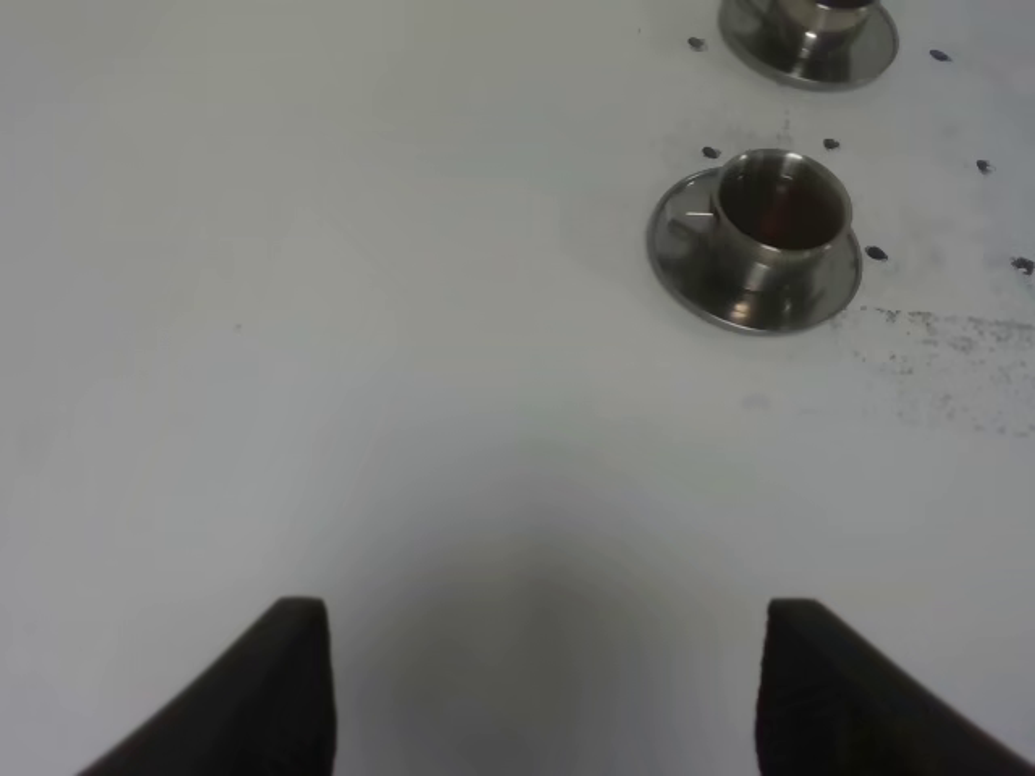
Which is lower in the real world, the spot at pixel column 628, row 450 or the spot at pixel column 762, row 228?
the spot at pixel column 628, row 450
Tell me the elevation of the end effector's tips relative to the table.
about 0.222 m
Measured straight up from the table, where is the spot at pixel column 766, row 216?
about 0.044 m
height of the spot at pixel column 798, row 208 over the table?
about 0.047 m
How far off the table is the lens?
about 0.342 m
